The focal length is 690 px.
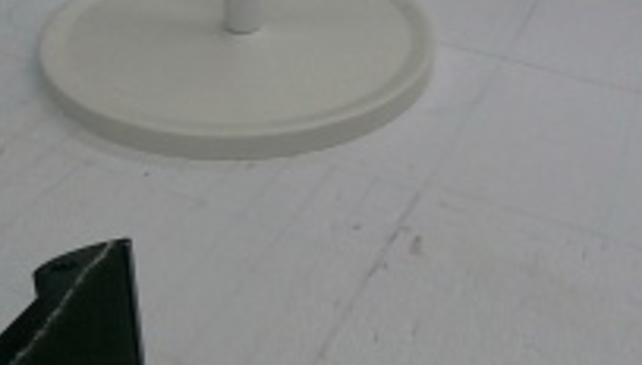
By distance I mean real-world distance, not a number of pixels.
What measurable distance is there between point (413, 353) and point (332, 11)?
23.2 cm

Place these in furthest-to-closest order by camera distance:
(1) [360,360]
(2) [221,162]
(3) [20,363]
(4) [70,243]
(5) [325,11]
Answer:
(5) [325,11]
(2) [221,162]
(4) [70,243]
(1) [360,360]
(3) [20,363]

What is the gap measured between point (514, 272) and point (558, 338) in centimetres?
3.2

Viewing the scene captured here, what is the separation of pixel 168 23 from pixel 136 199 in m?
0.135

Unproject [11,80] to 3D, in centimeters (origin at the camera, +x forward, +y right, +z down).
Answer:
(35.1, -15.6, -5.1)

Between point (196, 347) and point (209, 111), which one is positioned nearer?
point (196, 347)

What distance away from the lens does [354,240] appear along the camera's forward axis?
266 mm

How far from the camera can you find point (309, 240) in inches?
10.44

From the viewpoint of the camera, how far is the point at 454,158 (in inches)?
12.20

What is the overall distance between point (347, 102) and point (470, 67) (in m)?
0.090

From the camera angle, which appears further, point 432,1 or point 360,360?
point 432,1

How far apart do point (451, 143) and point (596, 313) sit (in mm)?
109

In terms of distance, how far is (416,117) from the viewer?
335 millimetres

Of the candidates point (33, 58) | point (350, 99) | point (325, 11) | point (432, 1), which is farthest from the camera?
point (432, 1)

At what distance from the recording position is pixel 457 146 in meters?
0.317

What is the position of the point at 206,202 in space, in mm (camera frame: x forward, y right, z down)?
(280, -47, 9)

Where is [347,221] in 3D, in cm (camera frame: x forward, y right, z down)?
(27.4, 1.1, 1.6)

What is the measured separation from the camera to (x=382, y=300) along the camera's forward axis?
0.242 m

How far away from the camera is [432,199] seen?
28.7cm

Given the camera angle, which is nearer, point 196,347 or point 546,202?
point 196,347

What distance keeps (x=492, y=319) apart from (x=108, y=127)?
186 millimetres

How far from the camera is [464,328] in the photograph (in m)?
0.232

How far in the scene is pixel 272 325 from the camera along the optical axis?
231mm
